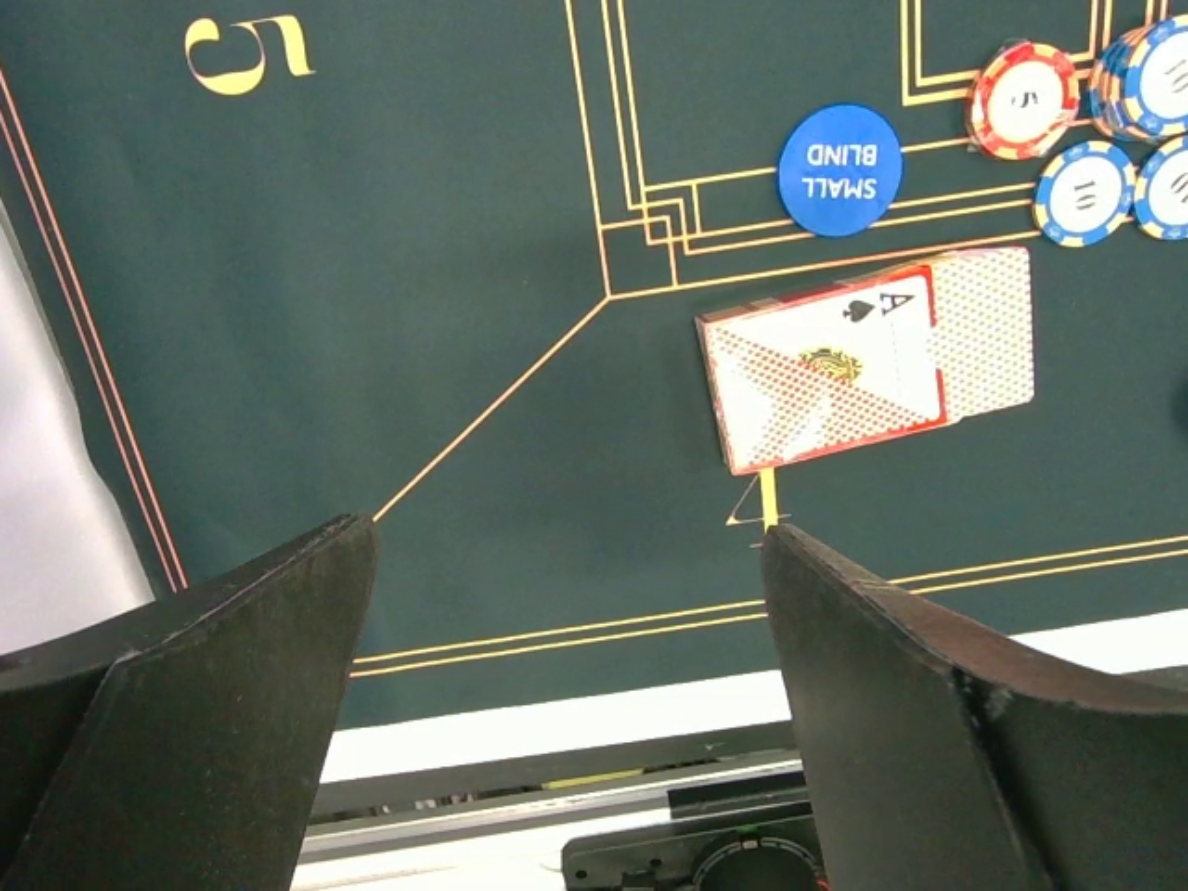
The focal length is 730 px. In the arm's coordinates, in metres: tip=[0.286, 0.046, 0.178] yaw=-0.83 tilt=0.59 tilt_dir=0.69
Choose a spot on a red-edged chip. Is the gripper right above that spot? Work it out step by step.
Red-edged chip: pixel (1025, 97)
Where the gripper would land: (572, 379)
Offset right in the image ≈ 0.172 m
Offset up in the image ≈ 0.110 m
Image right, in the arm's axes = (cos(yaw), sin(yaw)) = (cos(-0.83), sin(-0.83)) = (0.675, -0.738)
Image up, in the arm's axes = (-sin(yaw), cos(yaw)) = (0.738, 0.675)
Move = offset right × image right + offset up × image up = 0.172 × (0.675, -0.738) + 0.110 × (0.738, 0.675) = (0.197, -0.053) m
Goal = tip + move = (0.286, 0.046) + (0.197, -0.053) = (0.483, -0.007) m
Length of the move = √(0.197² + (-0.053)²) = 0.204 m
Lined up (within 0.02 m)? 0.204 ≥ 0.02, so no
